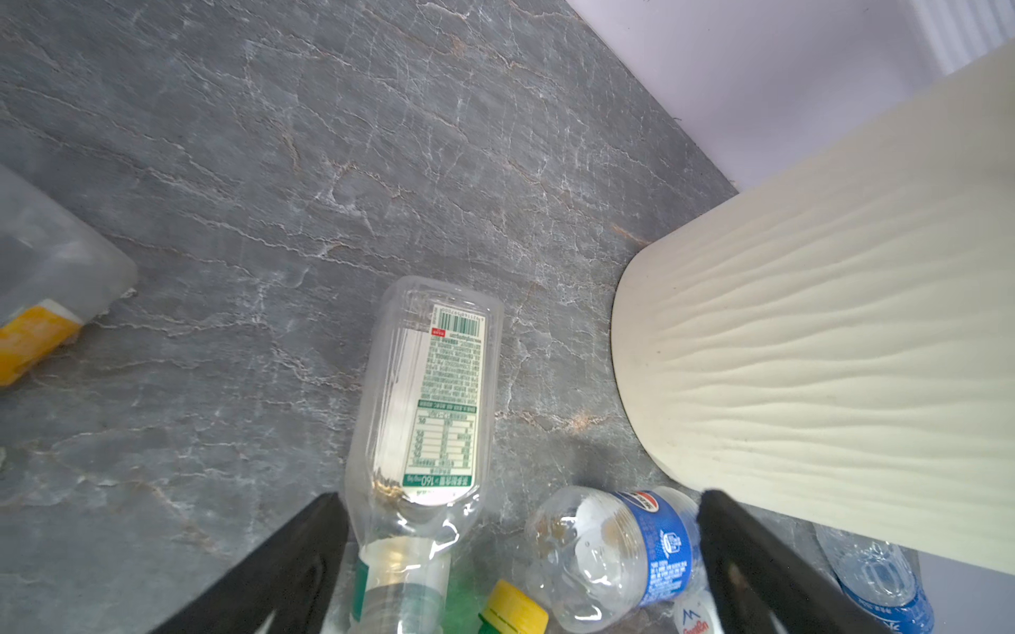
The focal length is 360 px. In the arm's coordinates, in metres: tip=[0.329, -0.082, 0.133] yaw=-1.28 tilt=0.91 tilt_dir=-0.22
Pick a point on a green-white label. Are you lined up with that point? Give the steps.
Green-white label: pixel (442, 441)
Where the gripper would land if lowered straight down: (427, 487)
Offset right in the image ≈ 0.004 m
Offset up in the image ≈ 0.017 m
Image right, in the arm's axes = (cos(yaw), sin(yaw)) = (cos(-1.28), sin(-1.28)) = (0.287, -0.958)
Image up, in the arm's axes = (-sin(yaw), cos(yaw)) = (0.958, 0.287)
Move = offset right * image right + offset up * image up = 0.004 * (0.287, -0.958) + 0.017 * (0.958, 0.287) = (0.017, 0.001) m
New position = tip + move = (0.329, -0.082) + (0.017, 0.001) = (0.346, -0.081) m
Length of the move = sqrt(0.017^2 + 0.001^2) = 0.017 m
Lined up (within 0.02 m)? 0.017 < 0.02, so yes
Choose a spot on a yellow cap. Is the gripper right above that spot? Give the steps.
Yellow cap: pixel (513, 613)
Where the gripper would land if lowered straight down: (427, 487)
Offset right in the image ≈ 0.051 m
Offset up in the image ≈ -0.058 m
Image right, in the arm's axes = (cos(yaw), sin(yaw)) = (cos(-1.28), sin(-1.28)) = (0.287, -0.958)
Image up, in the arm's axes = (-sin(yaw), cos(yaw)) = (0.958, 0.287)
Move = offset right * image right + offset up * image up = 0.051 * (0.287, -0.958) + (-0.058) * (0.958, 0.287) = (-0.041, -0.066) m
New position = tip + move = (0.329, -0.082) + (-0.041, -0.066) = (0.288, -0.148) m
Length of the move = sqrt((-0.041)^2 + (-0.066)^2) = 0.078 m
Lined up (within 0.02 m)? 0.078 >= 0.02, so no
